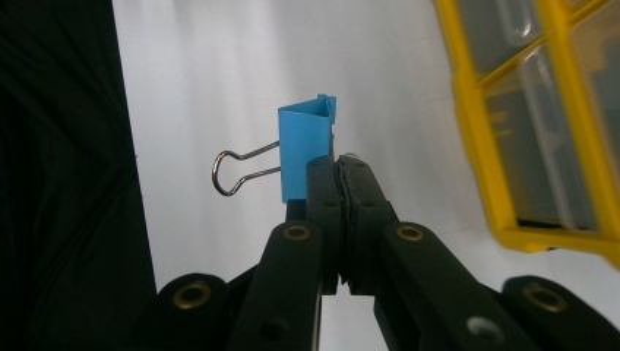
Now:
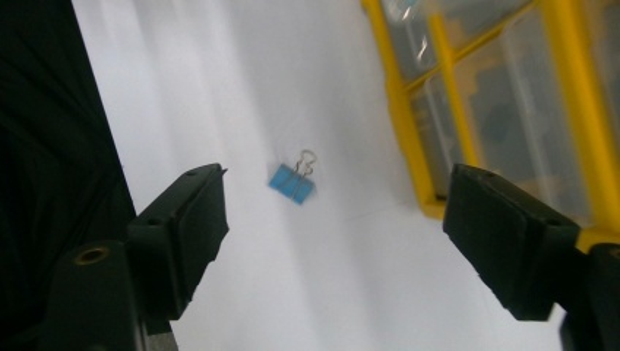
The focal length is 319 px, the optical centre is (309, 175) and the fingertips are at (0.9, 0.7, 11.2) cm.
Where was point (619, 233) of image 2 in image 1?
out of view
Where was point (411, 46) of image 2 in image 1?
[501, 12]
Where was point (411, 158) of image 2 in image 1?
[483, 171]
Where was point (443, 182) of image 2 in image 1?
[532, 203]
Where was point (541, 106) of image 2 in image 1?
out of view
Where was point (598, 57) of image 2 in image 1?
out of view
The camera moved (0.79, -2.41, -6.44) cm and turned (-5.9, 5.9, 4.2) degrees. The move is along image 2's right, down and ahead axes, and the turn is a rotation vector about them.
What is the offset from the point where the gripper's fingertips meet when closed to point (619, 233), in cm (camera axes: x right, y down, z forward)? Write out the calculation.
Same point in image 1: out of view, so can't triangulate
Estimated depth ≈ 15.3 cm
Right of the camera = (x − centre x) × depth / focal length = (619 − 309) × 15.3 / 319 = 14.9 cm
Down from the camera = (y − centre y) × depth / focal length = (233 − 175) × 15.3 / 319 = 2.8 cm
From the fingertips = (right, down, depth) − fingertips = (14.9, 2.8, 15.3) − (0.9, 0.7, 11.2) = (14.0, 2.1, 4.1) cm
Between the fingers? no
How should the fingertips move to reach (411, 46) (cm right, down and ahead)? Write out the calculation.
Same point in image 1: (501, 12)
Lens distortion: small
With the camera's turn undone = (501, 12) rotated by (5.9, -5.9, -4.2) degrees = (455, -34)
Shift in y = -34 − 46 = -80 px
Pixels from centre = -34 − 175 = -209 px
Depth = (focal length × move down − pixels from centre × move ahead) / shift = (319 × (-2.41) − (-209) × (-6.44)) / (-80) = (-768.79 − 1345.96) / (-80) = -2114.75 / (-80) = 26.4 cm
Right of the camera = (x − centre x) × depth / focal length = (411 − 309) × 26.4 / 319 = 8.4 cm
Down from the camera = (y − centre y) × depth / focal length = (46 − 175) × 26.4 / 319 = -10.7 cm
From the fingertips = (right, down, depth) − fingertips = (8.4, -10.7, 26.4) − (0.9, 0.7, 11.2) = (7.5, -11.4, 15.2) cm
Between the fingers? no
